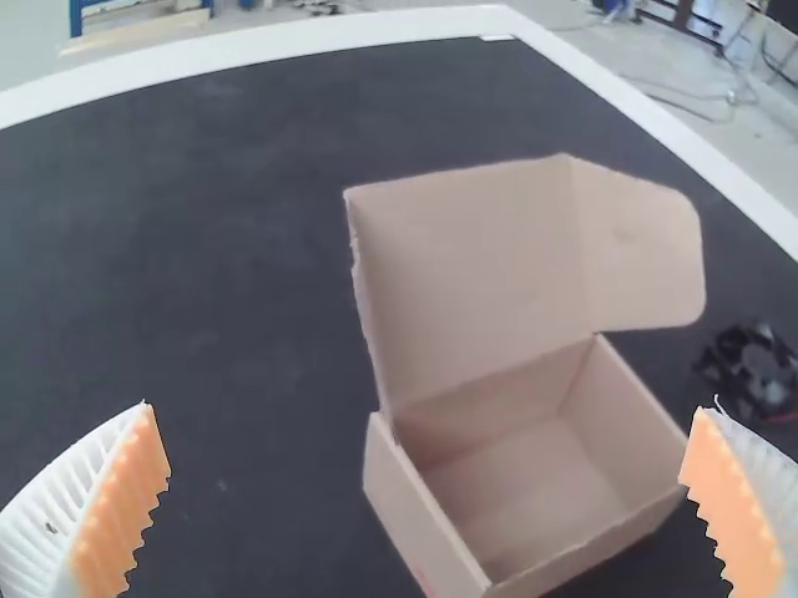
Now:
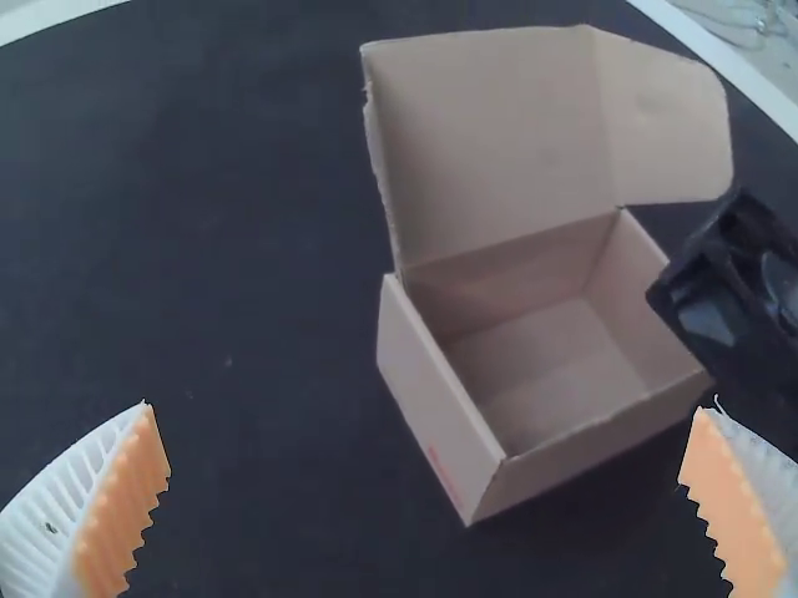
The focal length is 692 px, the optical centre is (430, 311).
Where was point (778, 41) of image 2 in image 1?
[749, 110]
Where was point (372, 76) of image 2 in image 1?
[357, 228]
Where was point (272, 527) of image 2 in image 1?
out of view
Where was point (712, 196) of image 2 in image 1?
[686, 321]
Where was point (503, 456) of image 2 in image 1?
[488, 584]
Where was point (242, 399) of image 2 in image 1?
[236, 523]
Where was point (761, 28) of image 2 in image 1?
[732, 98]
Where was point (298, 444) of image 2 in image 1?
[292, 566]
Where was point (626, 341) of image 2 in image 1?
[601, 459]
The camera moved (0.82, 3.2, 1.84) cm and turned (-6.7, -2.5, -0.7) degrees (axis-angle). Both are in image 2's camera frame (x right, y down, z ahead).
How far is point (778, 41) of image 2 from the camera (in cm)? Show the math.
In image 1: (749, 110)
Lens distortion: too large to triangulate
Depth by eye ≈ 311.1 cm
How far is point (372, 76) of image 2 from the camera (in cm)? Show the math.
In image 1: (357, 228)
Lens distortion: too large to triangulate
Depth by eye ≈ 33.8 cm
